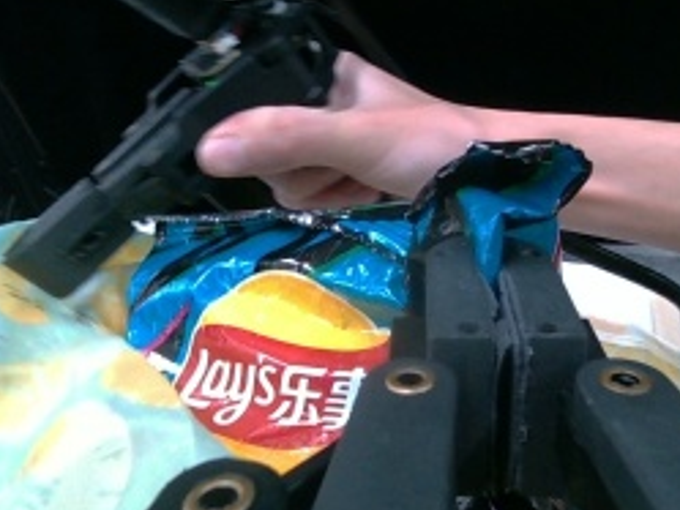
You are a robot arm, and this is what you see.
Q: Can you tell how far the spot at (258, 151) is from the camera?
Options: 21.1cm | 38.6cm | 70.6cm
A: 21.1cm
Q: Can you tell how far the spot at (288, 173) is from the camera?
Options: 135.4cm | 75.2cm | 23.2cm | 41.7cm
A: 23.2cm
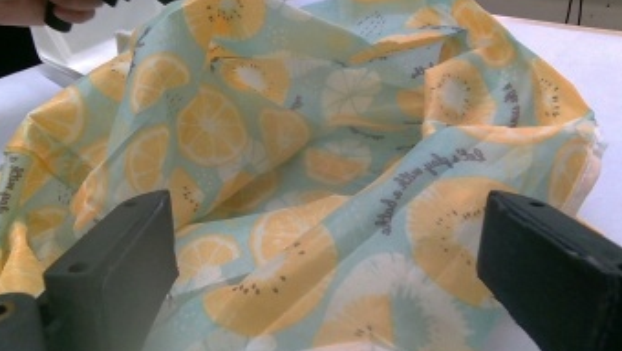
Q: Can you tell how far the spot at (127, 11) is from the camera?
Options: 55.5cm | 118.0cm
A: 55.5cm
Q: Can you tell how far the spot at (449, 134) is from the camera?
Options: 15.4cm | 8.4cm | 28.5cm | 4.5cm
A: 15.4cm
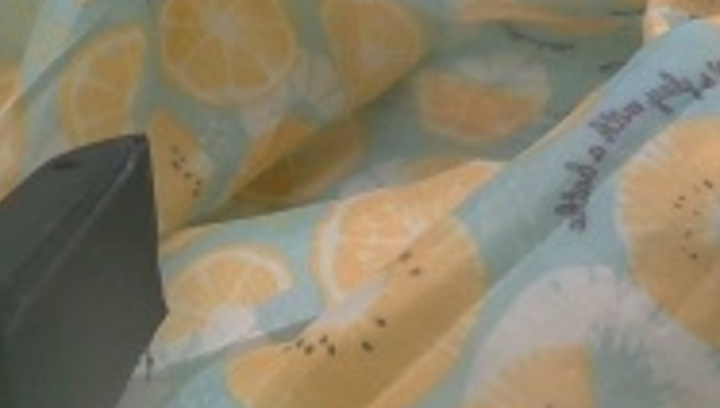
Q: Can you tell how far the spot at (591, 309) is from the camera?
Options: 27.3cm | 13.8cm | 7.0cm | 3.5cm
A: 13.8cm
Q: Can you tell how far the spot at (718, 190) is from the camera?
Options: 6.8cm | 14.6cm
A: 14.6cm
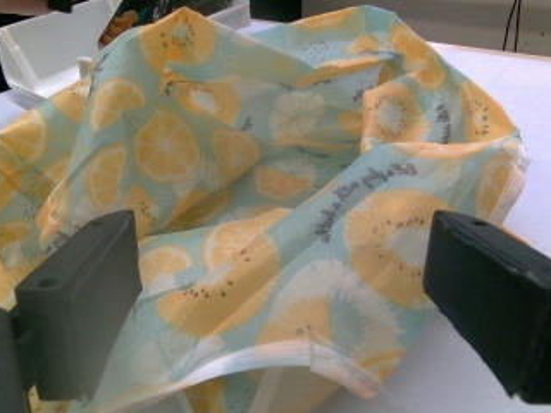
Q: Can you tell how far the spot at (45, 172) is from the camera?
Options: 19.6cm | 11.4cm
A: 19.6cm
Q: Can you tell how far the spot at (460, 224) is from the camera?
Options: 8.9cm | 16.5cm | 30.6cm
A: 8.9cm
